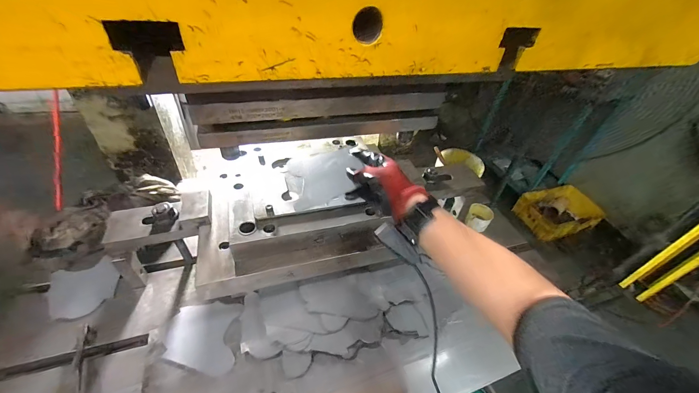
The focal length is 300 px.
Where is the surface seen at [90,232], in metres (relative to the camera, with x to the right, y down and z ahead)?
(-0.580, 0.082, 0.662)

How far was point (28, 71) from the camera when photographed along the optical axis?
0.183 meters

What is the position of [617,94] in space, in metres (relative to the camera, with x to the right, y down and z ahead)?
(1.319, -0.503, 1.454)

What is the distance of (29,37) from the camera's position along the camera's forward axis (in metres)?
0.173

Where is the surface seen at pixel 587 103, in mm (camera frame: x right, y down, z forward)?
(1256, -491, 1559)

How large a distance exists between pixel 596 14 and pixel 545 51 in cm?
4.9

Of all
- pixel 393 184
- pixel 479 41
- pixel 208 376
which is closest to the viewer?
pixel 479 41

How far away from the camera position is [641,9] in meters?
0.284

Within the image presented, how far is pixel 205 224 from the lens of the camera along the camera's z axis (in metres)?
0.558

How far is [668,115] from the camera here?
49.91 inches

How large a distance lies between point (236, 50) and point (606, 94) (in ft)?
6.137

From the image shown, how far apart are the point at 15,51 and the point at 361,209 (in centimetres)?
44.4

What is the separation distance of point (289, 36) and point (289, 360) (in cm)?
51.2

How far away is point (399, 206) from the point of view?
0.436 metres

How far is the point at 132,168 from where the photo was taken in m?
0.814

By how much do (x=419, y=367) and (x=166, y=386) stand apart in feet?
1.428

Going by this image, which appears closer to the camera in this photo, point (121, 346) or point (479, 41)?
point (479, 41)

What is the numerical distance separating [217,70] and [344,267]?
419 mm

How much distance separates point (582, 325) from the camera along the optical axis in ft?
0.893

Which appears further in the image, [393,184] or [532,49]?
[393,184]

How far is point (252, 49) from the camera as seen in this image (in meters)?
0.210

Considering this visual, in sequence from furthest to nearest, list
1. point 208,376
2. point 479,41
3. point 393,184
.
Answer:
point 208,376 > point 393,184 > point 479,41

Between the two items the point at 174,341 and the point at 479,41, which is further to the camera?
the point at 174,341
